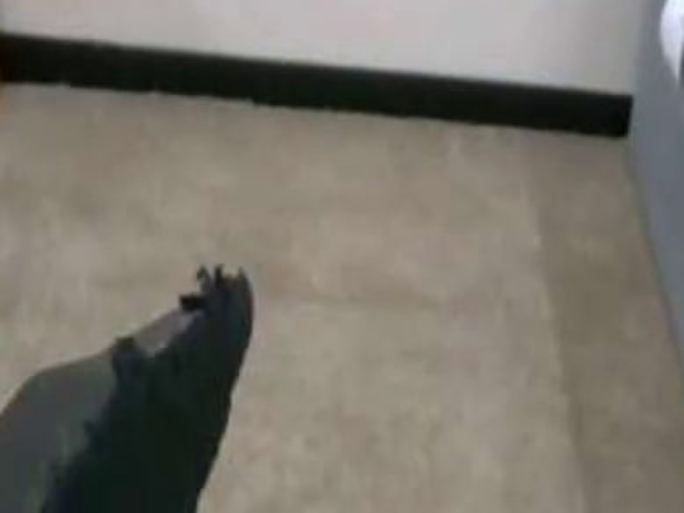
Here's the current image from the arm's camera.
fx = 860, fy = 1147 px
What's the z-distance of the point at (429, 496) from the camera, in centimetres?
70.3 centimetres
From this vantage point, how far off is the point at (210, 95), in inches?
47.3 inches
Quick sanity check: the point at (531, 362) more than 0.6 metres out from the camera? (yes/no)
Yes
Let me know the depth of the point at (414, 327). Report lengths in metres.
0.863 metres
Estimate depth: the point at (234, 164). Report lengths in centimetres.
108.0 centimetres
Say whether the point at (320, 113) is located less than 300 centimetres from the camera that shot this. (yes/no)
Yes
